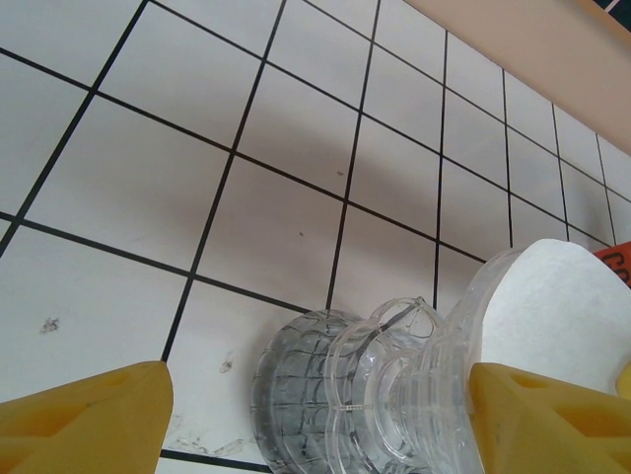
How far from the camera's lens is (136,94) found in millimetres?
273

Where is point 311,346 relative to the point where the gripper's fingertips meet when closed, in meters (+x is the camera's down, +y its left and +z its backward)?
(0.029, 0.003, -0.138)

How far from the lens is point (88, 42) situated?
0.27 metres

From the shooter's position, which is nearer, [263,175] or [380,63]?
[263,175]

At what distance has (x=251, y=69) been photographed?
32.6 centimetres

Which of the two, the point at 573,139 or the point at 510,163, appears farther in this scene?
the point at 573,139

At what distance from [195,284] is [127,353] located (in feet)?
0.18

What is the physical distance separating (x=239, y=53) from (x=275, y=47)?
3.8 centimetres

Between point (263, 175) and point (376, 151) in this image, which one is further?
point (376, 151)

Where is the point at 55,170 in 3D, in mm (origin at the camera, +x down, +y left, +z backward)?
(-42, 156, -234)

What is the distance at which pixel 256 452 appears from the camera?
234mm

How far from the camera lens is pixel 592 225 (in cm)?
49.5

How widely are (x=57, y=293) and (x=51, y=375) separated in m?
0.04

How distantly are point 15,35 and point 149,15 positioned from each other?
92 millimetres

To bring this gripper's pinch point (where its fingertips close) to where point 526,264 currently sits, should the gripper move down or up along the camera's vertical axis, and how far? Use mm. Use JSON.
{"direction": "up", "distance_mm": 26}

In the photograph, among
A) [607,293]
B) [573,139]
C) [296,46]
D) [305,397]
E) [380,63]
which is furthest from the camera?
[573,139]

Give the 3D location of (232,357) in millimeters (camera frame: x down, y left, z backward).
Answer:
(75, 51, -245)

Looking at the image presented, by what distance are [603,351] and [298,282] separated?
0.604 ft

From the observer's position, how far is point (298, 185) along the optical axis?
0.31 meters

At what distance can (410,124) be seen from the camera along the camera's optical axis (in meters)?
0.40

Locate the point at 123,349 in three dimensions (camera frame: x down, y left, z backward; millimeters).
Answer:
(62, 108, -220)

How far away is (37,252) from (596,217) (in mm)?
604

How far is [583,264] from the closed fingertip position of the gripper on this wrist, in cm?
10.2

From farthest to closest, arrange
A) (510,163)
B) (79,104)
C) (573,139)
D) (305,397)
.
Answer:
1. (573,139)
2. (510,163)
3. (79,104)
4. (305,397)

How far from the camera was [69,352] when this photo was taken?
208 millimetres

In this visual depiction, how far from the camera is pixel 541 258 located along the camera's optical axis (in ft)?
0.42

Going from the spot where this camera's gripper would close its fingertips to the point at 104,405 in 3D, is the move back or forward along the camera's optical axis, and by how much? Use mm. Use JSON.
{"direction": "back", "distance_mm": 25}
